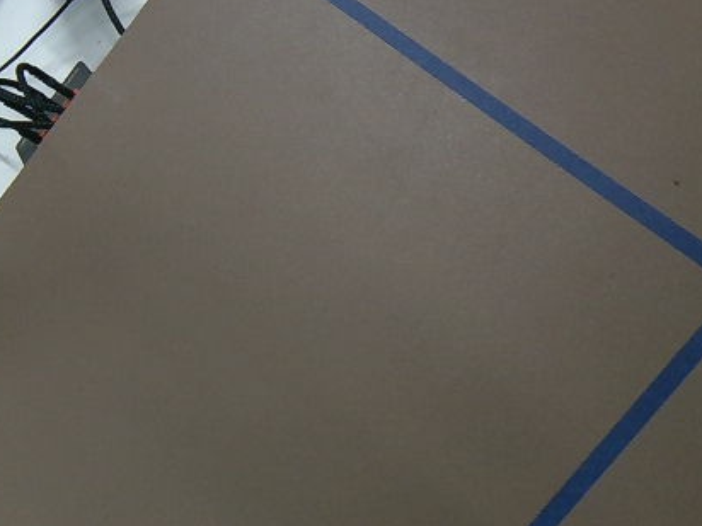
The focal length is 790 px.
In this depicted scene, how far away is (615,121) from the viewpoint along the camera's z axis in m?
0.404

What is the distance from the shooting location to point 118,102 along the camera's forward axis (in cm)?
52.0

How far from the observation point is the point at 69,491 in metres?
0.475

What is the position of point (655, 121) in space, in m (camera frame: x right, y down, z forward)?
(0.154, -0.071, 0.397)

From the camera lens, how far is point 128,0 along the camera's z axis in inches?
25.96

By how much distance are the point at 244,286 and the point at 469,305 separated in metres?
0.134

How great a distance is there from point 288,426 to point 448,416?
9.1 cm

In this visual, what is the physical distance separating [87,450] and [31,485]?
4.6 cm

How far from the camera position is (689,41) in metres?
0.399

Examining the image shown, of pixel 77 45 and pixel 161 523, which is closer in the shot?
pixel 161 523

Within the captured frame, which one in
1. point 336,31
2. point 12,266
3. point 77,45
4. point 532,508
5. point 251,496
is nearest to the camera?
point 532,508

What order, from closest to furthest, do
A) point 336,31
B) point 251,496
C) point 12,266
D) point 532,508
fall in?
point 532,508
point 251,496
point 336,31
point 12,266

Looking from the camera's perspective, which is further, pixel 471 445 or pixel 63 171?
pixel 63 171

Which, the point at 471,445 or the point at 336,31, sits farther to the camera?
the point at 336,31

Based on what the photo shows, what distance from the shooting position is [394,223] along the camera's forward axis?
1.430ft

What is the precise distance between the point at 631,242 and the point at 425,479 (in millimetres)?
159

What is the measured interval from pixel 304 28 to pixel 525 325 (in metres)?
0.226

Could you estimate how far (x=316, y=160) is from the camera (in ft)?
1.511

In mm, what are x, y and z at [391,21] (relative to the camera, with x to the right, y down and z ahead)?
(23, -141, 461)

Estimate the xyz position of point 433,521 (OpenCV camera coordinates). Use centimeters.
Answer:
(4.2, 13.2, 39.6)

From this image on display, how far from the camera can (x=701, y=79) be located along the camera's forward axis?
393mm

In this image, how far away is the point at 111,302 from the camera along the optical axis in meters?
0.492

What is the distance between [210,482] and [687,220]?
0.290 meters
